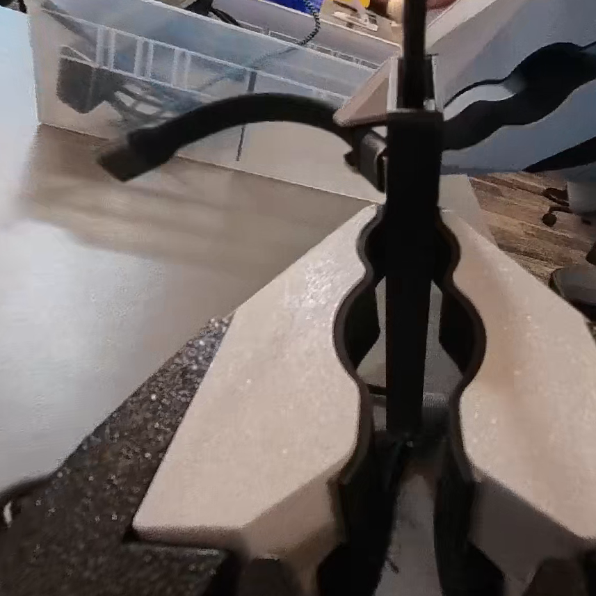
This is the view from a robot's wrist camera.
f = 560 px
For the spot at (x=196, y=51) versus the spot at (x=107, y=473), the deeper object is the spot at (x=196, y=51).
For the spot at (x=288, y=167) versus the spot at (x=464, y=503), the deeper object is the spot at (x=288, y=167).
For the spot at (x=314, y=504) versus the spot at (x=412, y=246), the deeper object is the spot at (x=412, y=246).
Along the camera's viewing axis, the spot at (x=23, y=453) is 20cm out.
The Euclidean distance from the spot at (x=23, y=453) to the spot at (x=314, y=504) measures 16cm.
